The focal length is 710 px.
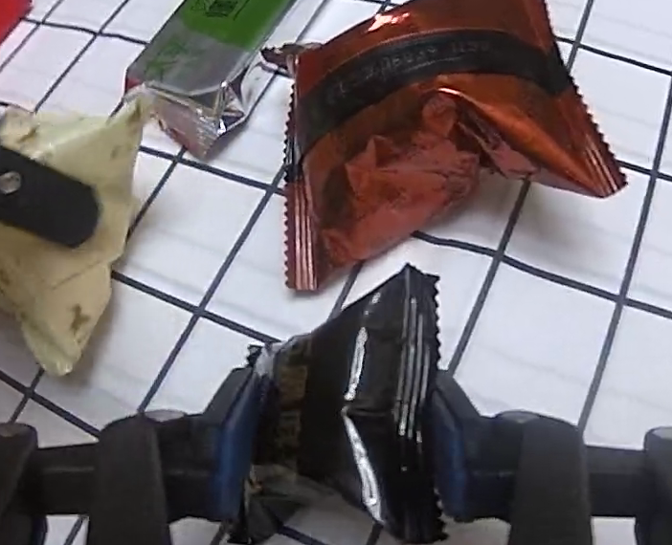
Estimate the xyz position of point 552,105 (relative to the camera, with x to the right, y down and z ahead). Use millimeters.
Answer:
(55, -42, 170)

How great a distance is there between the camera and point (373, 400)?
12.1cm

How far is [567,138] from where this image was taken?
0.17m

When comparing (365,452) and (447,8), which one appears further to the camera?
(447,8)

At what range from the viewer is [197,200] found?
233mm

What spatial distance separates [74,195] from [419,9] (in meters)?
0.10

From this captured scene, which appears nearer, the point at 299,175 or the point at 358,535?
the point at 358,535

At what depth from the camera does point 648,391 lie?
0.18 m

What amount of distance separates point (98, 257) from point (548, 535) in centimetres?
15.6

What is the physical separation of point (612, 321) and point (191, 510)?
139 mm

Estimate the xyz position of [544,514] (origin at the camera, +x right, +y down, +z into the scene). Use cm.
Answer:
(2.3, 2.7, 7.3)

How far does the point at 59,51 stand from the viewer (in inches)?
11.24

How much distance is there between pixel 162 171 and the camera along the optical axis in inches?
9.53

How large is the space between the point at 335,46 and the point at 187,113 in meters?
0.07

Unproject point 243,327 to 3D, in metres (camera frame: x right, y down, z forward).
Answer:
(-0.027, 0.016, 0.209)

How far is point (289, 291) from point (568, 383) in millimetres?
85

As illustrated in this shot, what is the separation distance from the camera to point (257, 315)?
21.0cm

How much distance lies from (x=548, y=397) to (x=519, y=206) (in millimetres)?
61

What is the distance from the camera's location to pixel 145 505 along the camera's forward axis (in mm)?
73

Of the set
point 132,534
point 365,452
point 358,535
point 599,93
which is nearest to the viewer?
point 132,534

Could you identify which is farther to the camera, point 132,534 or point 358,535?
point 358,535

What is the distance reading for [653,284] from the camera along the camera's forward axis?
19.5 cm

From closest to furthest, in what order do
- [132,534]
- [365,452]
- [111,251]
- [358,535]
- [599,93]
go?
[132,534] → [365,452] → [358,535] → [111,251] → [599,93]
